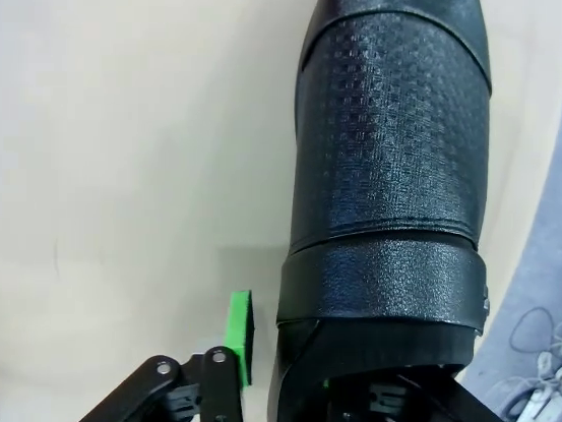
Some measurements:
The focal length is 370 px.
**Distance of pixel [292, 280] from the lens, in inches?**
Somewhere near 4.6 in.

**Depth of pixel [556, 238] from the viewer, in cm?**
114.6 cm, roughly.

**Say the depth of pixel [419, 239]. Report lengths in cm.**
9.8 cm from the camera.

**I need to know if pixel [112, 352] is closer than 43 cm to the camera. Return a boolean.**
True

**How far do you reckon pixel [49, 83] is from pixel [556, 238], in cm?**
I'd say 155.4 cm.

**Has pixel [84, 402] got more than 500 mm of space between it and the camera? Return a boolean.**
False

